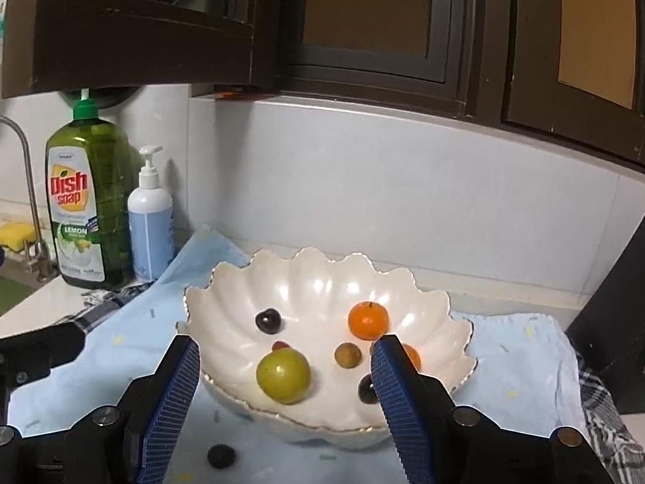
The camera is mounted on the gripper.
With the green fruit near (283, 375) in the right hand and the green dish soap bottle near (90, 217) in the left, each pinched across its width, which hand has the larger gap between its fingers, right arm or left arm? left arm
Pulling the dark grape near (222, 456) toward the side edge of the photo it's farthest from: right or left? right
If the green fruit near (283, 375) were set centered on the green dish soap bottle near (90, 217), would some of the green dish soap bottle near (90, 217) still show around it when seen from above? yes
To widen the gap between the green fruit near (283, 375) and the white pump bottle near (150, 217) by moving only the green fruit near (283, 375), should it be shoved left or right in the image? right
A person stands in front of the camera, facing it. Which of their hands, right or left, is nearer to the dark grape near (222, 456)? right
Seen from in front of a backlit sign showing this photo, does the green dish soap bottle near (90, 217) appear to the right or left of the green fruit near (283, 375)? left
